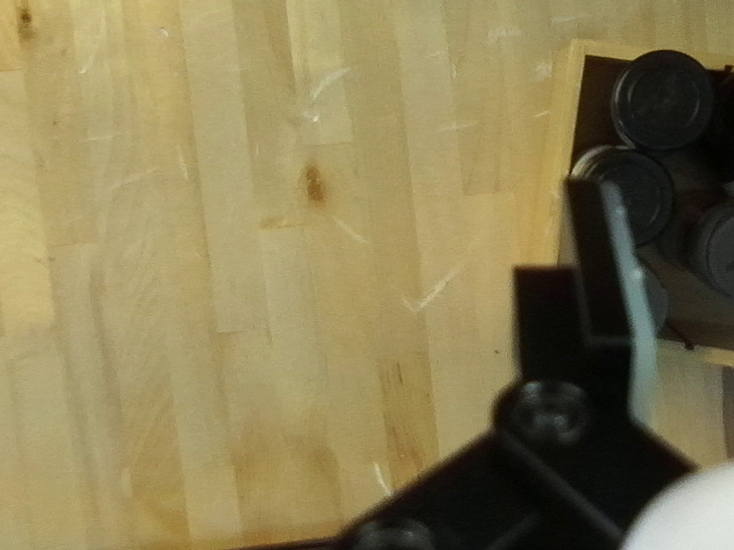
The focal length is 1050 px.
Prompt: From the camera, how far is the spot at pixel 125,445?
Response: 60.5 cm

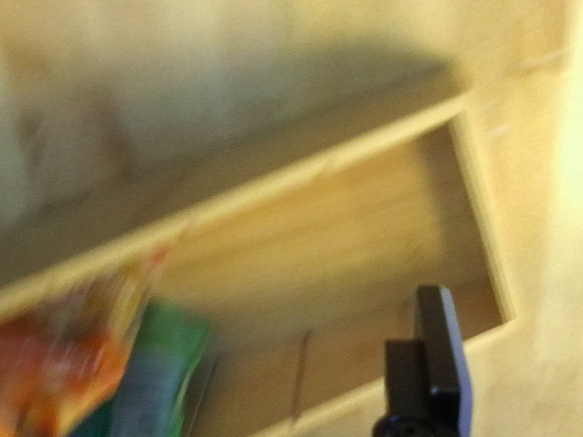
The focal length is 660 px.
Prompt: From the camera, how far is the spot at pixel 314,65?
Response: 33.7 cm

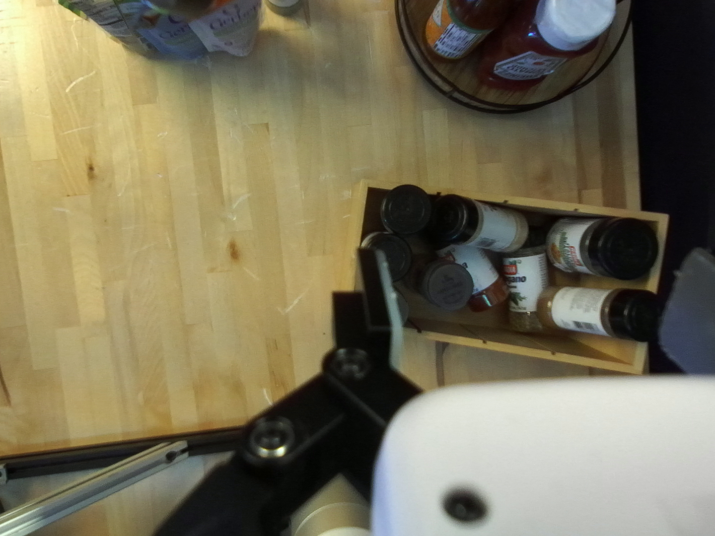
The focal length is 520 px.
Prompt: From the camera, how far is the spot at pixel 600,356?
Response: 51.7 cm

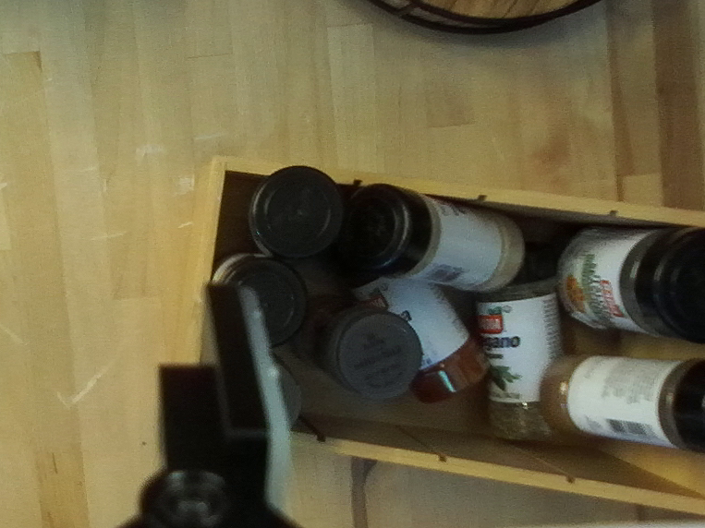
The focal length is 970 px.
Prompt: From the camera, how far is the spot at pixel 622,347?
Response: 58.7 cm

